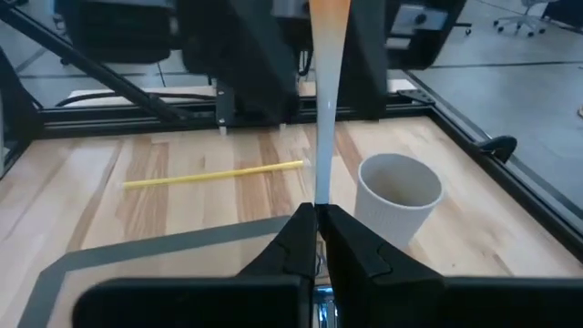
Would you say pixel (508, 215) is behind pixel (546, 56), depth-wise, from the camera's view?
no
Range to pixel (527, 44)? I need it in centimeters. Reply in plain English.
The depth of pixel (527, 44) is 377 centimeters.
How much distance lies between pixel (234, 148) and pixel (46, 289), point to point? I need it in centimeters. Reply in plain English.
Pixel (234, 148) and pixel (46, 289) sit about 28 centimeters from each other.
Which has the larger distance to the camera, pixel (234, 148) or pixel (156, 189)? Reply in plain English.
Comparing how far pixel (234, 148) and pixel (156, 189) are from the camera, the farther is pixel (234, 148).
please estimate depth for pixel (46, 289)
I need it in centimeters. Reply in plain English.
Pixel (46, 289) lies at roughly 29 centimeters from the camera.
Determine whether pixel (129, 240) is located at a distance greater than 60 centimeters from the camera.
no
